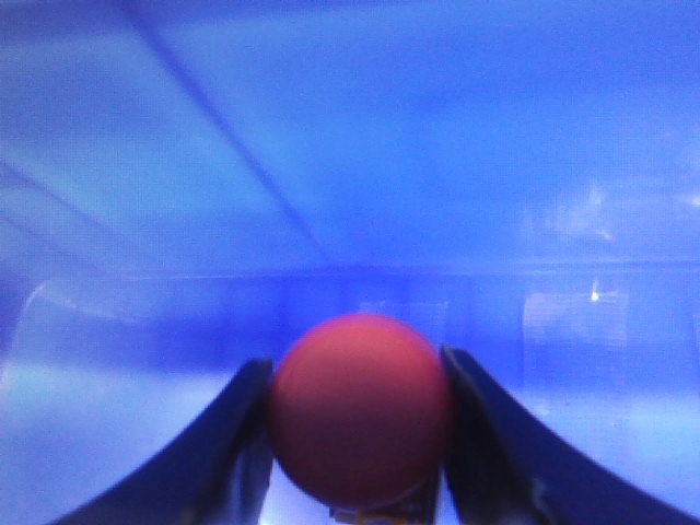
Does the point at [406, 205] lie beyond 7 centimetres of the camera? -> Yes
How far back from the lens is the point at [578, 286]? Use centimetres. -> 17.0 centimetres.
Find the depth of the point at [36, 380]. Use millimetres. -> About 199 millimetres.
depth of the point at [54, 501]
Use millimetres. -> The point at [54, 501] sits about 183 millimetres away.
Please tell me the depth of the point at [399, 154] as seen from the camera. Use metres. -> Approximately 0.129 metres.
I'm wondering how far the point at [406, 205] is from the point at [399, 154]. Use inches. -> It's about 1.1 inches.
